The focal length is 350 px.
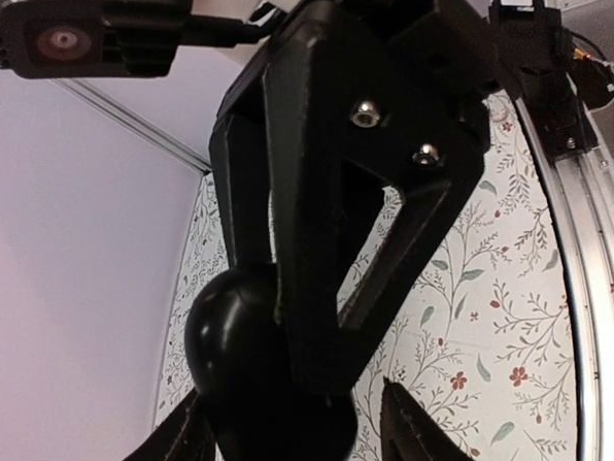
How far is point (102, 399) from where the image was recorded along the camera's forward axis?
555mm

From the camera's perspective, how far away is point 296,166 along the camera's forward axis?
7.0 cm

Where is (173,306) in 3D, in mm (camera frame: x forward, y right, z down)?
(712, -288, 166)

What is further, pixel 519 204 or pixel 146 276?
pixel 146 276

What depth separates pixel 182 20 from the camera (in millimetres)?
70

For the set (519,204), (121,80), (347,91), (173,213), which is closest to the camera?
(347,91)

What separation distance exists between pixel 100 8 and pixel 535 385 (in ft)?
1.277

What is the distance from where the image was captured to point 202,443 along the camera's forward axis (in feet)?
0.260

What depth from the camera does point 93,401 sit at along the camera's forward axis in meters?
0.538

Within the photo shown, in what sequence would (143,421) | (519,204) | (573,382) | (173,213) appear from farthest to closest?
(173,213)
(143,421)
(519,204)
(573,382)

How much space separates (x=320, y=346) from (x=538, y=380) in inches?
12.36

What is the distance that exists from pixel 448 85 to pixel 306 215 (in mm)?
53

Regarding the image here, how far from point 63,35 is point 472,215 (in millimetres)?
408

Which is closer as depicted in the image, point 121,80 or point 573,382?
point 573,382

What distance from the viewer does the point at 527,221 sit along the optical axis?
13.12 inches

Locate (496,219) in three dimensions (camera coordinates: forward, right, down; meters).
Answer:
(0.360, 0.214, -0.012)

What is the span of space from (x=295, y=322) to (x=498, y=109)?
45.9 cm

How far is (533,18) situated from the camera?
25.1 cm

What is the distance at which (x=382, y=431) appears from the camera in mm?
92

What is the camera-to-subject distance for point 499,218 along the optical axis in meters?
0.358

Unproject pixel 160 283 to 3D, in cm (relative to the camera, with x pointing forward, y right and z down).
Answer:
(73.5, -32.7, 11.9)

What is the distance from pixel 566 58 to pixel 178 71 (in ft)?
2.174

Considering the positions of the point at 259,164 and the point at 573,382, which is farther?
the point at 573,382
